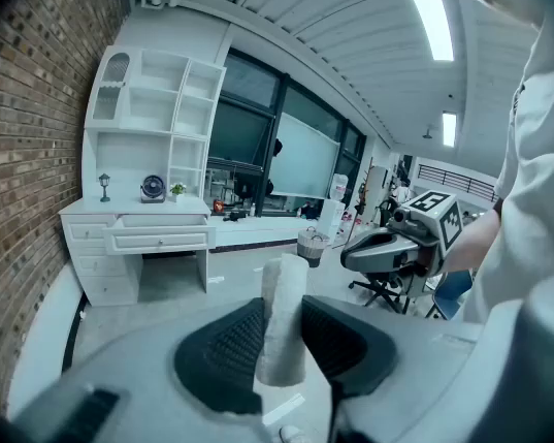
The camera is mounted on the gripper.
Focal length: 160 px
Report the depth value at the surface at (255,149). In metres, please. -> about 2.04 m
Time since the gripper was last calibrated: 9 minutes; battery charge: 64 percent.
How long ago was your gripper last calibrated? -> 9 minutes ago
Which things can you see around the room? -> White desk, shelves, small fan, lamp, plant, basket, office chair, windows
Is the surface at (401,133) in front of the drawer @ (158,235), as seen from the camera? Reply YES or NO. -> NO
How far away does the surface at (153,159) sit from the point where this was shot, in metres? -> about 1.12 m
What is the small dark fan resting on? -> The white desk
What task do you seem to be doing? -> I seem to be carrying a soft white item, perhaps to put it in an open drawer.
